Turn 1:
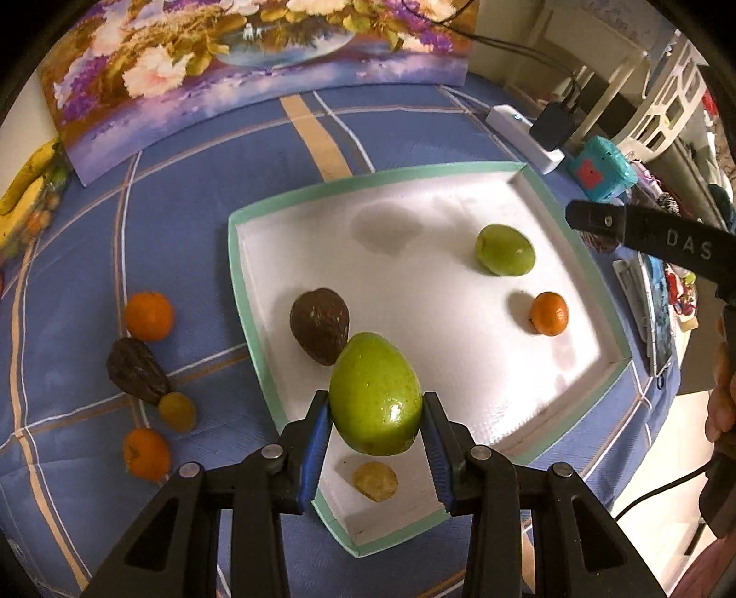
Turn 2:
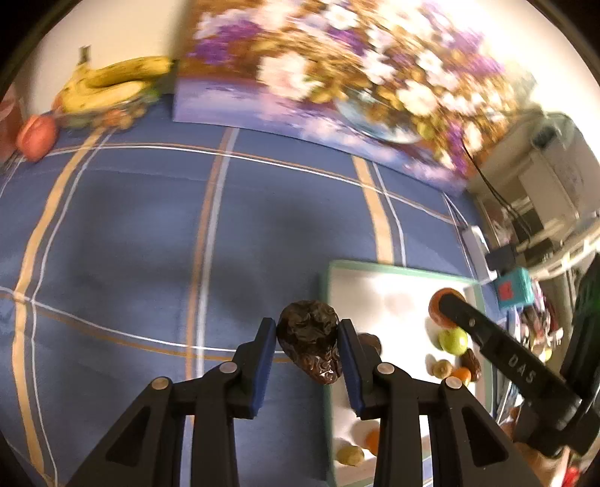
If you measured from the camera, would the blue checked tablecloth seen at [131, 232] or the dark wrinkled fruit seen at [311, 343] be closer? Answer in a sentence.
For the blue checked tablecloth seen at [131, 232] versus the dark wrinkled fruit seen at [311, 343], closer to the camera is the dark wrinkled fruit.
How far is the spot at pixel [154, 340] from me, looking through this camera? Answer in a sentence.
The spot at pixel [154, 340] appears at a camera distance of 15.7 cm.
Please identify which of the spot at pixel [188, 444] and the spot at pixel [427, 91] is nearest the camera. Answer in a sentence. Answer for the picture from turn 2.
Weighing the spot at pixel [188, 444] against the spot at pixel [427, 91] for camera distance, the nearer is the spot at pixel [188, 444].
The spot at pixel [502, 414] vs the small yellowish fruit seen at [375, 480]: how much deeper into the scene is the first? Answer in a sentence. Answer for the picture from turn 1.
The depth gap between the small yellowish fruit seen at [375, 480] and the farther spot at pixel [502, 414] is 4.0 cm.
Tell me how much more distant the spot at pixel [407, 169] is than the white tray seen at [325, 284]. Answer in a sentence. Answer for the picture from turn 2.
From the camera, the spot at pixel [407, 169] is more distant than the white tray seen at [325, 284] by 15.9 cm.
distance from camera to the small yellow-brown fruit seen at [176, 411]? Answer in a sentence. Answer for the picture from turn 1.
The small yellow-brown fruit seen at [176, 411] lies at roughly 13.1 cm from the camera.
